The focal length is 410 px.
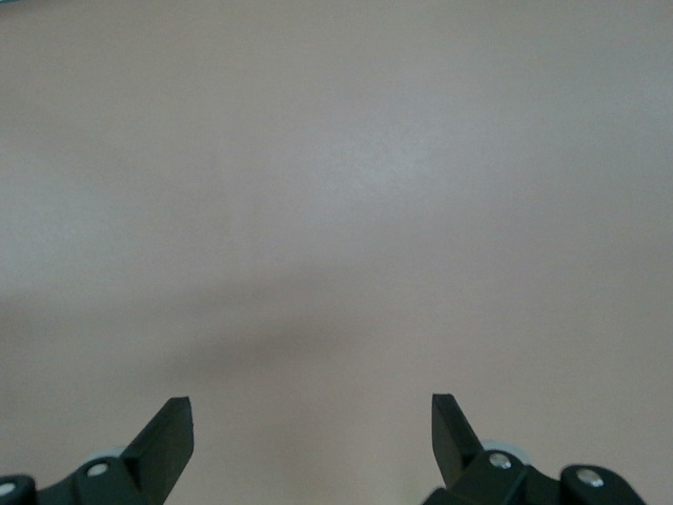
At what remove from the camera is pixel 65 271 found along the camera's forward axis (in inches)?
24.69

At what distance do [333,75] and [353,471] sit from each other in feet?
2.052

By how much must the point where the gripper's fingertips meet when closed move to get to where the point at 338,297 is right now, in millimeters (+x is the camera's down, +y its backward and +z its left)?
(7, -471, -9)

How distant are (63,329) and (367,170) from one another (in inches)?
21.15

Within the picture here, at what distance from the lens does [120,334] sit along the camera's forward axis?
638 mm

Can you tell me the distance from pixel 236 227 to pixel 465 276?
36.1 centimetres

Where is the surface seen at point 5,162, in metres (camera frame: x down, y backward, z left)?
(-0.138, -0.609, 0.503)

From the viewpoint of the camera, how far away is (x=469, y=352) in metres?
0.644

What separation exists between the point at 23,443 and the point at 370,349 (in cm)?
58.5

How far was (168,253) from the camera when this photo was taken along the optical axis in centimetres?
62.6

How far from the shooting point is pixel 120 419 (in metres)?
0.653

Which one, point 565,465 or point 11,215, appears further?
point 565,465

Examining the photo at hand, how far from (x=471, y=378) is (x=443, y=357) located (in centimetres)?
5.8

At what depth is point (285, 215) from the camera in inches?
24.42

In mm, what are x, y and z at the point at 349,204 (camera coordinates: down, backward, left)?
(-75, -618, -16)

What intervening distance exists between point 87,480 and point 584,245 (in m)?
0.691

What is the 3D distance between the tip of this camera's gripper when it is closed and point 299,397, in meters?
0.519

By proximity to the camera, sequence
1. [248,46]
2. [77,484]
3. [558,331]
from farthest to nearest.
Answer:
[558,331] > [248,46] > [77,484]

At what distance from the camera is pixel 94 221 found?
619 mm

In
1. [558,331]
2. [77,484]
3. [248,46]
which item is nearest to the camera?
[77,484]

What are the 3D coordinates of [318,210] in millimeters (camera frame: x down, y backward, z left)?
(-66, -619, 32)

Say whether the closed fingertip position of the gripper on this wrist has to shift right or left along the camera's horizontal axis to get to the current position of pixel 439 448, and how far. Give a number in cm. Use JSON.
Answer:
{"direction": "right", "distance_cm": 4.5}

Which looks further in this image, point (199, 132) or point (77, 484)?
point (199, 132)

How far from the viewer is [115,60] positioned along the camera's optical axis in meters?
0.592

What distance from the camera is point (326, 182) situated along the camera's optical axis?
0.614m

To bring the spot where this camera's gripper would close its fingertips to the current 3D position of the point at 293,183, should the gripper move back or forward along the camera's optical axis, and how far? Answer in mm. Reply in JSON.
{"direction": "forward", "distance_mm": 451}

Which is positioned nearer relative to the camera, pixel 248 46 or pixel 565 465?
pixel 248 46
